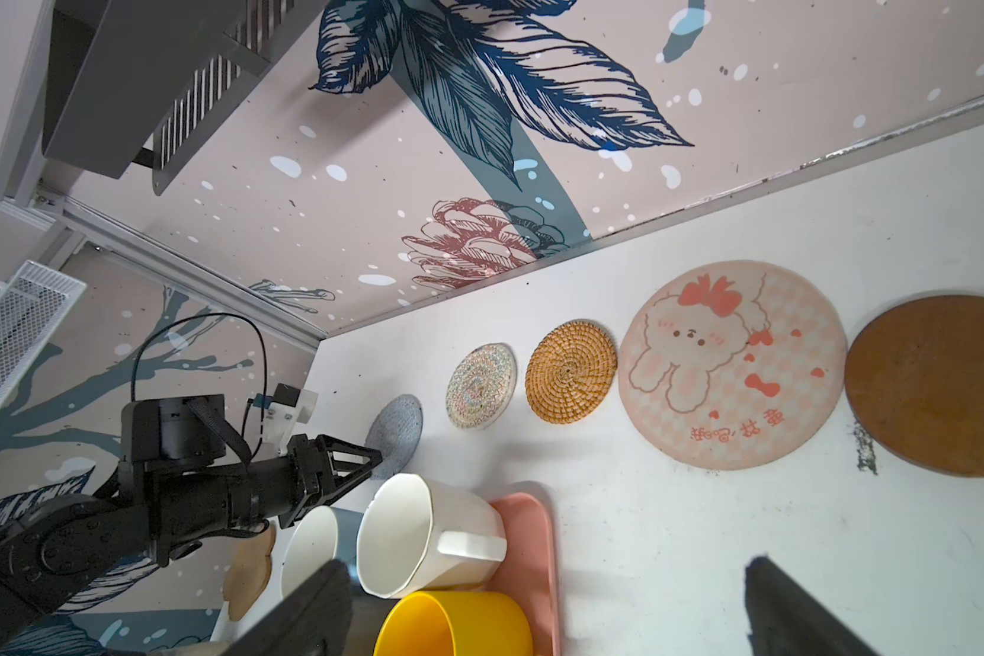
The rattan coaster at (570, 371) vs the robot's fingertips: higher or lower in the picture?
The rattan coaster at (570, 371) is higher in the picture.
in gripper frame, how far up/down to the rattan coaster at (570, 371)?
In gripper coordinates, the vertical correction needed to align with the rattan coaster at (570, 371) is 11.9 centimeters down.
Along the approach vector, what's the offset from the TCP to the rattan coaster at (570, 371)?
Around 30.0 centimeters forward.
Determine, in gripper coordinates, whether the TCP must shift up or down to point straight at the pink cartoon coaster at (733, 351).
It's down in the gripper's frame.
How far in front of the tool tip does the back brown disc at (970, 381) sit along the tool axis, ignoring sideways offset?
Something like 14.3 centimeters.
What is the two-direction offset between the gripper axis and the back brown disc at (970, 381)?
It's 25.8 centimeters to the right and 3.7 centimeters down in the gripper's frame.
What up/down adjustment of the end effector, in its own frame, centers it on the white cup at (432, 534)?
The up/down offset of the white cup at (432, 534) from the tool axis, in the gripper's own frame, is 15.2 centimeters down.
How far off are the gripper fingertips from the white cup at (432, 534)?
That's about 22.1 centimeters.
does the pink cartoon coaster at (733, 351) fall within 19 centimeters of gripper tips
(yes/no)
no
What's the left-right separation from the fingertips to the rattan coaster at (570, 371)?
It comes to 2.8 centimeters to the right.
